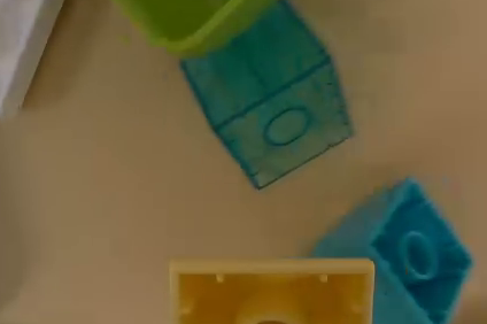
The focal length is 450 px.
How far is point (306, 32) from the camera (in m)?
0.112
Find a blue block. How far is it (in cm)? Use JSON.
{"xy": [267, 90], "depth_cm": 11.1}
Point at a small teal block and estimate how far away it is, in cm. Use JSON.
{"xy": [397, 230], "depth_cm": 12.1}
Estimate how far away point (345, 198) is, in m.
0.137
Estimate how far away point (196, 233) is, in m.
0.140
